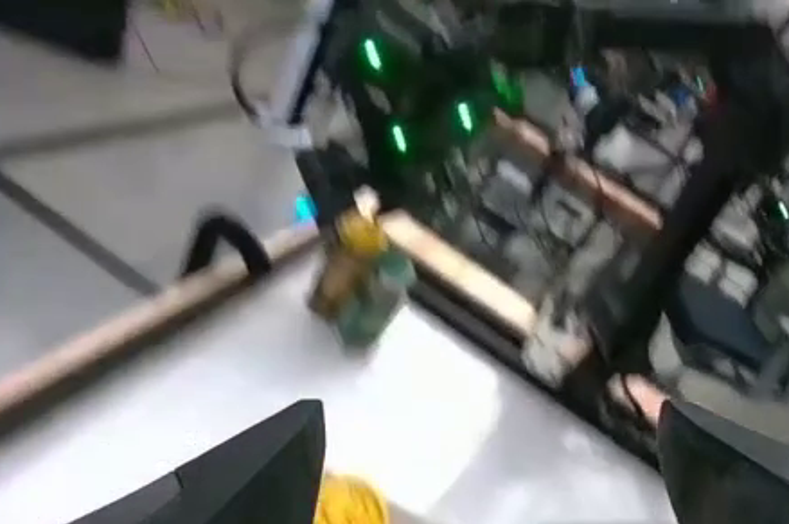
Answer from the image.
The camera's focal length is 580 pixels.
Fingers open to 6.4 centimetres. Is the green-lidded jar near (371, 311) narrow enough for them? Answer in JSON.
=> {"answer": true}
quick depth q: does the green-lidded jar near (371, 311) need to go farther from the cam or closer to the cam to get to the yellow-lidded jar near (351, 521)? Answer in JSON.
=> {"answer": "closer"}
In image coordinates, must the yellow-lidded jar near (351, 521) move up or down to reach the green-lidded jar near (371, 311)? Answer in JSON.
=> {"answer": "up"}
